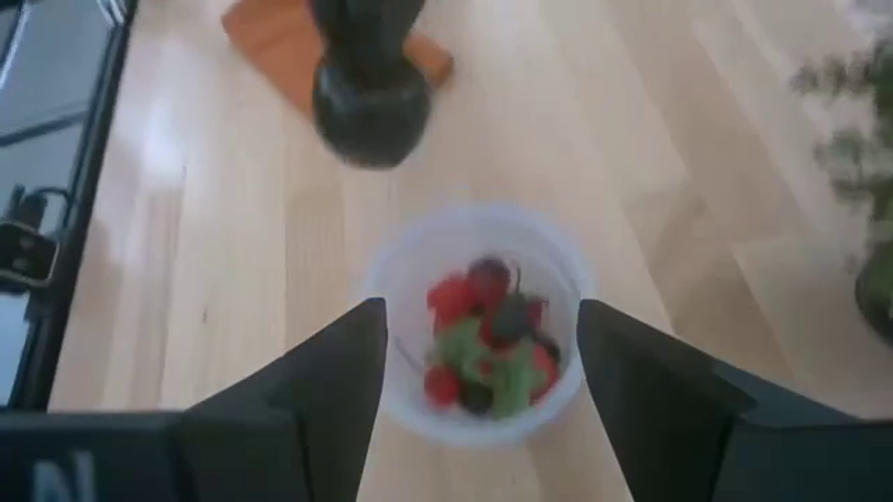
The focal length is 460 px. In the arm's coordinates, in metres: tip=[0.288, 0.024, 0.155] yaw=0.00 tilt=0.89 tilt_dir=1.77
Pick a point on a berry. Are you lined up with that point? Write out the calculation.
Berry: pixel (441, 381)
Spot straight below the gripper: (528, 406)
Gap right in the picture ≈ -0.043 m
Gap up in the picture ≈ 0.015 m
Picture right, in the arm's axes = (cos(yaw), sin(yaw)) = (cos(0.00), sin(0.00)) = (1.000, 0.000)
Picture up, in the arm's axes = (-sin(yaw), cos(yaw)) = (0.000, 1.000)
Move = gap right · picture right + gap up · picture up = -0.043 · (1.000, 0.000) + 0.015 · (0.000, 1.000) = (-0.043, 0.015) m
New position = tip + move = (0.288, 0.024) + (-0.043, 0.015) = (0.245, 0.039) m
Length of the move = √((-0.043)² + 0.015²) = 0.046 m
Lined up (within 0.02 m)? 0.046 ≥ 0.02, so no
